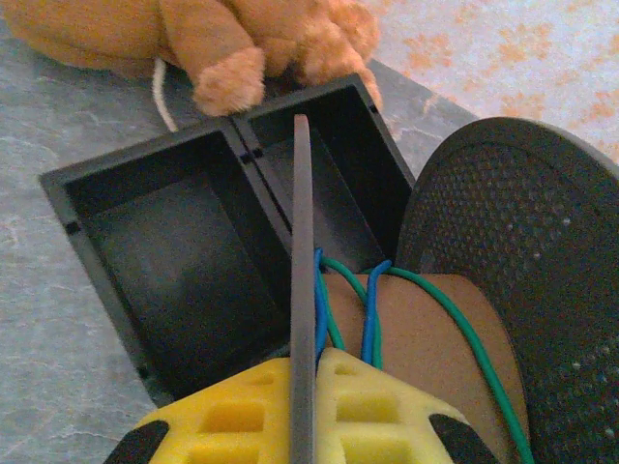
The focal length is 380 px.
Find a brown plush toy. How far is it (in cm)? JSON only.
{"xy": [228, 43], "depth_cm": 24.9}
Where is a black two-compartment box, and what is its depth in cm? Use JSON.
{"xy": [177, 219], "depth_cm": 30.7}
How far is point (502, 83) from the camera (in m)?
0.431
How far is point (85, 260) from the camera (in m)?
0.209
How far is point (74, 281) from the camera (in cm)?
27.2
